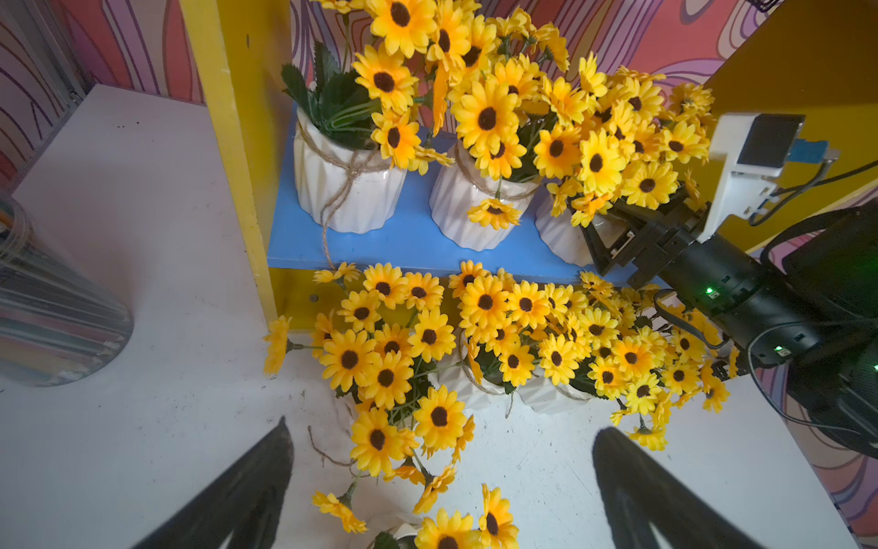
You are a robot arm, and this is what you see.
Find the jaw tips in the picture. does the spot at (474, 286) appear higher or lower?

Higher.

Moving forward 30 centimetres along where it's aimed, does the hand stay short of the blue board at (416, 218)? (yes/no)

No.

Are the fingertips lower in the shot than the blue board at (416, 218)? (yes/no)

Yes.

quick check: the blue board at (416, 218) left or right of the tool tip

Left.

